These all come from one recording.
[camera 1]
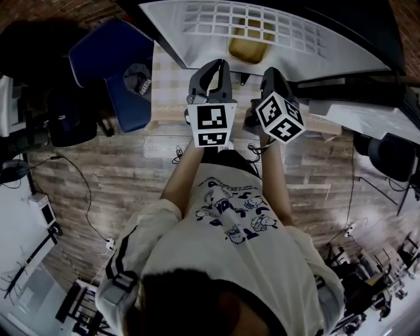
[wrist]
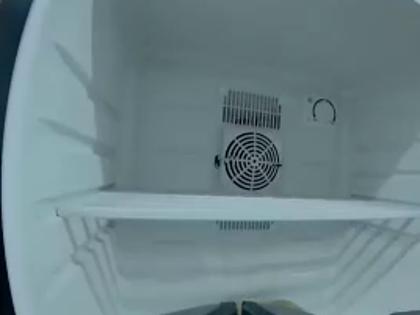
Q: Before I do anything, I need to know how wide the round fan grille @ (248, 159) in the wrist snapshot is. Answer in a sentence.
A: It measures about 8.3 centimetres.
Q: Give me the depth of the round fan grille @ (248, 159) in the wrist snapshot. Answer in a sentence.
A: The depth is 32.8 centimetres.
